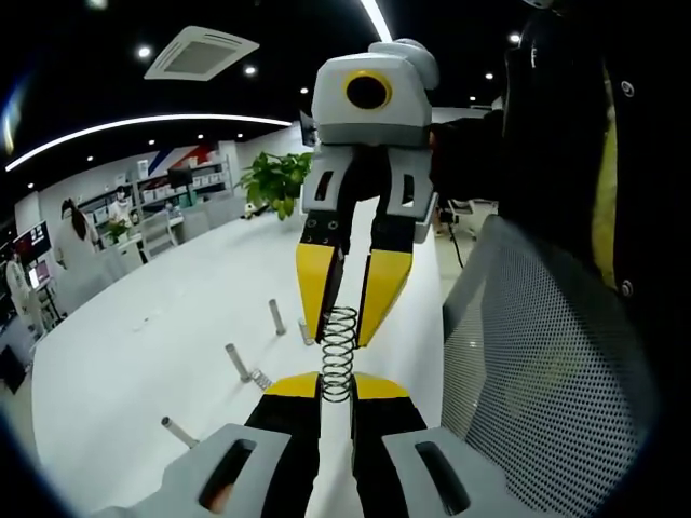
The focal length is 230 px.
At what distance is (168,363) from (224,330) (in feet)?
0.389

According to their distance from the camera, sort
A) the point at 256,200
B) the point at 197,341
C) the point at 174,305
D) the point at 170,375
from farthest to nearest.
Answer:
the point at 256,200 > the point at 174,305 > the point at 197,341 > the point at 170,375

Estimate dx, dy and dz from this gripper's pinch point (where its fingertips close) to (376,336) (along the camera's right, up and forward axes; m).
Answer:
(0.045, -0.037, 0.192)

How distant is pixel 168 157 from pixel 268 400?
6820mm

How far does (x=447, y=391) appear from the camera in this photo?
0.217 metres

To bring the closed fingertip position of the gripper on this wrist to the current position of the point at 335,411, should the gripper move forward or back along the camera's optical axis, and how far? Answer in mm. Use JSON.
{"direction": "forward", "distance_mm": 89}

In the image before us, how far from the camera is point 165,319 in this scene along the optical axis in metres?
0.380

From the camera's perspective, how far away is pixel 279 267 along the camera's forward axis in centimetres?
57.2

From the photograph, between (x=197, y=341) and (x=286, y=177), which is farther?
(x=286, y=177)

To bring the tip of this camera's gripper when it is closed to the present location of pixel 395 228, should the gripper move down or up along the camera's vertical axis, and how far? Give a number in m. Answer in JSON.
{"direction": "up", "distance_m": 0.080}

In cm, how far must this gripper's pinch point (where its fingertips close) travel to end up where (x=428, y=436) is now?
6.9

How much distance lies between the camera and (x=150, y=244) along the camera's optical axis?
7.089ft

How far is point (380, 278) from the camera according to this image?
4.20 inches

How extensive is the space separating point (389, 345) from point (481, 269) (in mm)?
170

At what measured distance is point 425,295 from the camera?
1.254 feet

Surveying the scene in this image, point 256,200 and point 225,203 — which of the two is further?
point 225,203

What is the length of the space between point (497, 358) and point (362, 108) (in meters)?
0.246

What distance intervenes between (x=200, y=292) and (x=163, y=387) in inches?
11.86

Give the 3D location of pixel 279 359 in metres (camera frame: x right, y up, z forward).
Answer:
(-0.084, -0.123, 0.281)

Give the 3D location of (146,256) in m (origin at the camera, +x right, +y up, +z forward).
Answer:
(-2.463, 0.152, 2.095)

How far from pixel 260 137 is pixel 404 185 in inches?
288.97

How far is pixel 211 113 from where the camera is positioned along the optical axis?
3.279 m

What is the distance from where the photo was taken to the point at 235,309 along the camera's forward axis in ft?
1.326

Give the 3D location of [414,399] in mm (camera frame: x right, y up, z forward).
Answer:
(77, -140, 205)

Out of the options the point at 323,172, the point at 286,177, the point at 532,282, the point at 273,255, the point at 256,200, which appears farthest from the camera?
the point at 256,200

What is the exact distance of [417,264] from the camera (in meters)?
0.494
